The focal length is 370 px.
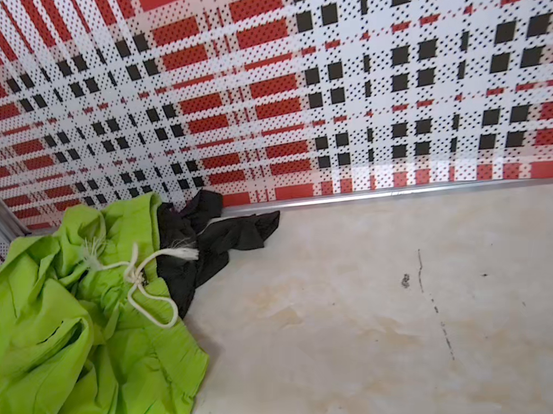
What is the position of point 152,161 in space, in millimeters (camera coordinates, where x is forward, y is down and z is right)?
(663, -77, -230)

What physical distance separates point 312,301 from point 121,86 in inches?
16.67

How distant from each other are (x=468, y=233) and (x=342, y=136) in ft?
0.706

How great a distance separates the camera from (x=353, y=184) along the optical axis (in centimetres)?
64.7

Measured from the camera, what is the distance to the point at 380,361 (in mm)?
397

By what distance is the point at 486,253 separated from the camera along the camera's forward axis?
1.573 feet

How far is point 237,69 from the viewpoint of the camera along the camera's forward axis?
555 millimetres

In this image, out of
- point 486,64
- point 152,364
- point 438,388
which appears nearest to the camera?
point 438,388

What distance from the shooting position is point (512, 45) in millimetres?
515

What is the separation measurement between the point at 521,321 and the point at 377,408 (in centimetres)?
16.7

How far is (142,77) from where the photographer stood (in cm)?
56.9

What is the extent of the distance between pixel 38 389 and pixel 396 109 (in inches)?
21.47

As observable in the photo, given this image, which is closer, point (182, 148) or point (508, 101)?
point (508, 101)

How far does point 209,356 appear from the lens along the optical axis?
17.03 inches

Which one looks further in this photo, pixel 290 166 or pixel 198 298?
pixel 290 166

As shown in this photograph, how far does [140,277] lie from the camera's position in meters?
0.435

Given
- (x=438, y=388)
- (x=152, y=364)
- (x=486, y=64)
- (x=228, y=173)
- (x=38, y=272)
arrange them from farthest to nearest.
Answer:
(x=228, y=173)
(x=486, y=64)
(x=38, y=272)
(x=152, y=364)
(x=438, y=388)

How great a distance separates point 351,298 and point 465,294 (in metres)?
0.116

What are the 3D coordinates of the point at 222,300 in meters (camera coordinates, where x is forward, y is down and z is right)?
(0.497, 0.121, -0.077)

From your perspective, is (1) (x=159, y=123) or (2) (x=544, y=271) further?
(1) (x=159, y=123)

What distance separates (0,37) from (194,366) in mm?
552

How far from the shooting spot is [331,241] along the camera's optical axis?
544 mm

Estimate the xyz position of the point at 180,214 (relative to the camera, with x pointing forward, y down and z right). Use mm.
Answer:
(615, 13, -164)
